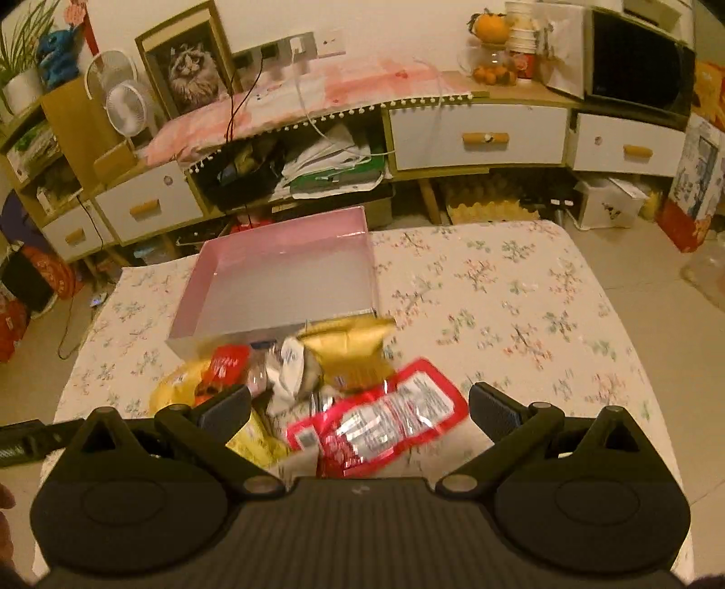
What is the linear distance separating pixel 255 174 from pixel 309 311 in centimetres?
54.6

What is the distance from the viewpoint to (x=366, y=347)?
23.4 centimetres

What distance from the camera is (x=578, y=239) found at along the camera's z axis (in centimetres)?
82.4

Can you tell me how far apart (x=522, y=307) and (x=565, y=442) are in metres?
0.302

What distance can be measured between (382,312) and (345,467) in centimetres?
17.8

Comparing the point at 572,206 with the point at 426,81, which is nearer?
the point at 426,81

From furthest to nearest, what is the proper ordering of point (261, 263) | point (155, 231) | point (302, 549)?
point (155, 231), point (261, 263), point (302, 549)

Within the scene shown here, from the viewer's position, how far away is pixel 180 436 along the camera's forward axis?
0.229ft

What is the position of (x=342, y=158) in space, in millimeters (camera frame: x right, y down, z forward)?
(-42, -371, 779)

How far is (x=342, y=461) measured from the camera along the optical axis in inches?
10.27

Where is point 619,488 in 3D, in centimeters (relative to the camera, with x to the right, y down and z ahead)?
(5.0, 3.5, 4.3)

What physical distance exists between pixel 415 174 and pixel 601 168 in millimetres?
532

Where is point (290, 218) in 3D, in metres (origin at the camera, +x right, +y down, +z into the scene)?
(-0.191, -0.249, 0.899)

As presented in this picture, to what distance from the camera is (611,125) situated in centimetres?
59.0

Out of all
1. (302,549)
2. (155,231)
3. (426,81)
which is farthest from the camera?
(155,231)

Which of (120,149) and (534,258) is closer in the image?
(534,258)

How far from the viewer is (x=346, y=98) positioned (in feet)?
2.170

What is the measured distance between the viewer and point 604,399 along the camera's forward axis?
0.254 m

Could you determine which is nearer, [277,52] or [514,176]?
[277,52]

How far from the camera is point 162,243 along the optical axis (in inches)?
37.98

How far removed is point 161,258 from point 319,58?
82.6cm

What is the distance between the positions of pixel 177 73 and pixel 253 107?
0.371 metres

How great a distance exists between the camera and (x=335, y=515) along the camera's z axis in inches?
1.89
